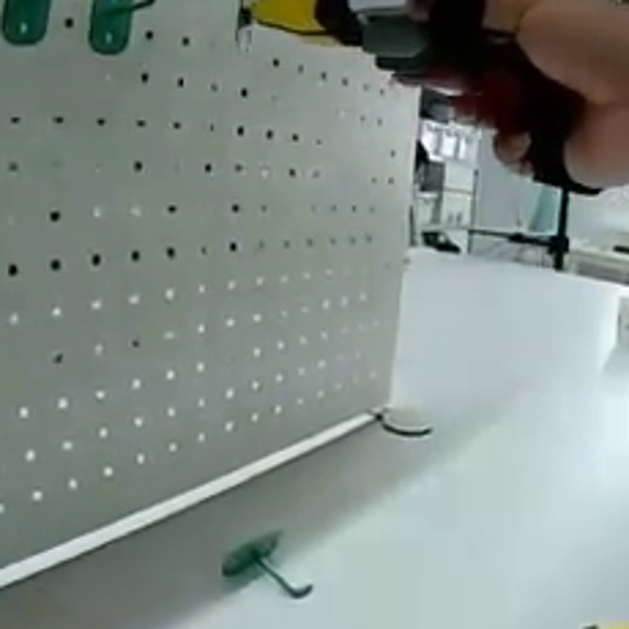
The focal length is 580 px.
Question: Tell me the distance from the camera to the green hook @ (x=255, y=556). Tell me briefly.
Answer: I'd say 335 millimeters.

